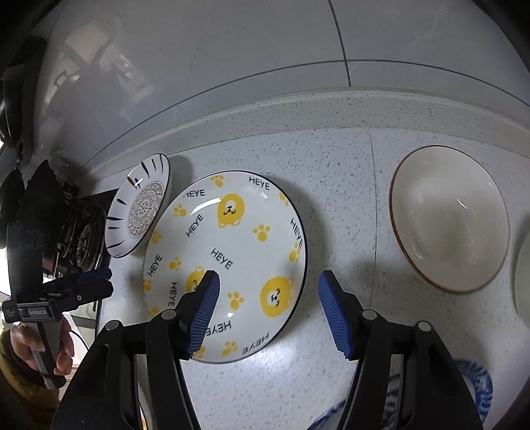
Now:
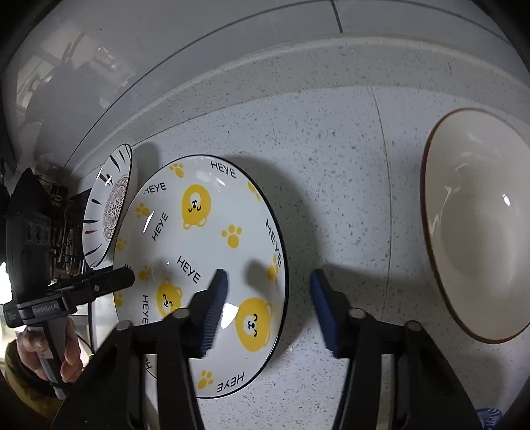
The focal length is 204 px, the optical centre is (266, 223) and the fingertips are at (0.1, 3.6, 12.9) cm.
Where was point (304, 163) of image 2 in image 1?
[317, 184]
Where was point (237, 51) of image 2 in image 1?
[270, 92]
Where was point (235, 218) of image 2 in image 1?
[265, 220]
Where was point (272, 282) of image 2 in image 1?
[293, 262]
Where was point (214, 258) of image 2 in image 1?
[244, 250]
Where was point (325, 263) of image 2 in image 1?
[330, 253]
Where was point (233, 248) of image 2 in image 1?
[262, 241]
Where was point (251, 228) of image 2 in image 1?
[278, 227]
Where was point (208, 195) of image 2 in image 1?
[242, 202]
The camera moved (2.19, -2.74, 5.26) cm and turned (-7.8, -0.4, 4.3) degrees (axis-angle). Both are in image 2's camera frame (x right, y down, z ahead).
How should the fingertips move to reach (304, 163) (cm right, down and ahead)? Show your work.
Match in image 1: (317, 184)
Lens distortion: too large to triangulate
Estimated depth ≈ 14.7 cm
Right of the camera ≈ 2.9 cm
Down from the camera ≈ -4.5 cm
From the fingertips = (right, down, depth) − fingertips = (2.9, -4.5, 14.7) − (0.1, 3.6, 12.9) = (2.8, -8.1, 1.8) cm
Between the fingers? no
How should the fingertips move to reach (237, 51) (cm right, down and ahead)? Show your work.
Match in image 1: (270, 92)
Lens distortion: too large to triangulate
Estimated depth ≈ 15.0 cm
Right of the camera ≈ -3.0 cm
Down from the camera ≈ -17.5 cm
From the fingertips = (right, down, depth) − fingertips = (-3.0, -17.5, 15.0) − (0.1, 3.6, 12.9) = (-3.1, -21.1, 2.1) cm
Between the fingers? no
